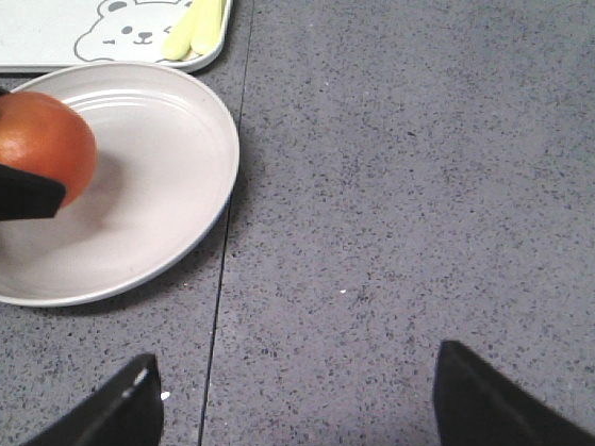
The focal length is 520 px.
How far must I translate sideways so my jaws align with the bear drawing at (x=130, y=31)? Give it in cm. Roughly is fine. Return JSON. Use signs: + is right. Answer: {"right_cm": -14}
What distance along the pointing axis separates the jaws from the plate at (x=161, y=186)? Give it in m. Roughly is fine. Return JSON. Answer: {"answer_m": 0.24}
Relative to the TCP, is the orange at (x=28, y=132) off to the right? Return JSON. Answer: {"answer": false}
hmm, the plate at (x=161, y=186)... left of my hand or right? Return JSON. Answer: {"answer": "left"}
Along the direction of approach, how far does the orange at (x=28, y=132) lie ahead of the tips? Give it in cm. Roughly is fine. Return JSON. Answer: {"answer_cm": 19}
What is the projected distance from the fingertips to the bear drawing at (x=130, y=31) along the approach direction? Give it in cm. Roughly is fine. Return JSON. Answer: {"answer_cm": 39}
